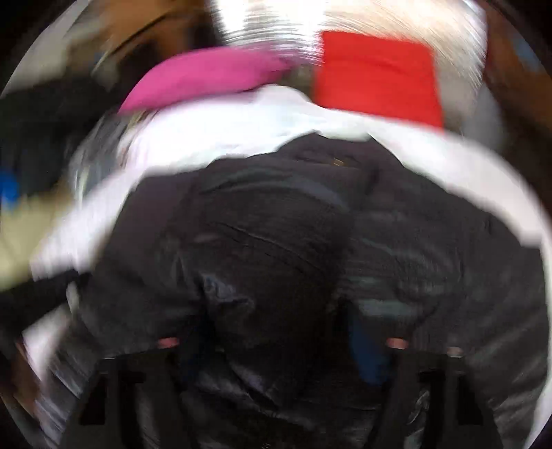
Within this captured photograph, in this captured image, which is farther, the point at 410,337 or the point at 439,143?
the point at 439,143

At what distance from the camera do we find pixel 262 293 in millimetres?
102

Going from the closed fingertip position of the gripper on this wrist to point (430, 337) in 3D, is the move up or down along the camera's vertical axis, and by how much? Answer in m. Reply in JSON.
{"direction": "down", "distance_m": 0.023}

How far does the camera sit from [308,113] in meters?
0.383

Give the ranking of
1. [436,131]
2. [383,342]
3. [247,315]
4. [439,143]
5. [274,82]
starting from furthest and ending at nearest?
[274,82] → [436,131] → [439,143] → [247,315] → [383,342]

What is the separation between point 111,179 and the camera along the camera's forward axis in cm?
41.7

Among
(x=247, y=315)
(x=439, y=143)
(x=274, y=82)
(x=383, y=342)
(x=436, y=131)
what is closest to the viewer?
(x=383, y=342)

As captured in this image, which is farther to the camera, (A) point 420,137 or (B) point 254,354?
(A) point 420,137

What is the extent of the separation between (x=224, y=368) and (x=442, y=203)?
24.7cm

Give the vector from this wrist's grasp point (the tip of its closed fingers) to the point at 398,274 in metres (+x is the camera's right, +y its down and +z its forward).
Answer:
(0.086, -0.014, 0.007)

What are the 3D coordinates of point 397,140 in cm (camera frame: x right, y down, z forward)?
(21.2, -18.4, 30.6)

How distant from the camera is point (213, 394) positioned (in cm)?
9.1

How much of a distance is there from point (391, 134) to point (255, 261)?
1.221 ft

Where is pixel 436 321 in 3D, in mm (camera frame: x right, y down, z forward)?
(106, 53, 107)

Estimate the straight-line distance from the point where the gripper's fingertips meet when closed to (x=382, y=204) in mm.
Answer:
134

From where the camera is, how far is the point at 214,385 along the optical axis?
91 mm

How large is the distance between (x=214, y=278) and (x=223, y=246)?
0.020 m

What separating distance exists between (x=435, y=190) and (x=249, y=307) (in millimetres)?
236

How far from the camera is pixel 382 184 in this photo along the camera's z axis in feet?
0.678

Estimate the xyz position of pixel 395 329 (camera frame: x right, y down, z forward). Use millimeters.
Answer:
(71, 53, 109)

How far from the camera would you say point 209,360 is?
0.313 feet

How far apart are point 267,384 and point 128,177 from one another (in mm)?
516

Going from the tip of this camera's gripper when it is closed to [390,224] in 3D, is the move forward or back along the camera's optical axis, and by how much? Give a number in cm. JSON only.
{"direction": "forward", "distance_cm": 3.8}

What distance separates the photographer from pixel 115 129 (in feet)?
1.292

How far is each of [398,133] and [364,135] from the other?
0.093m

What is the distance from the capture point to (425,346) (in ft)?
0.317

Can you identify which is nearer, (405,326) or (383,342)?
(383,342)
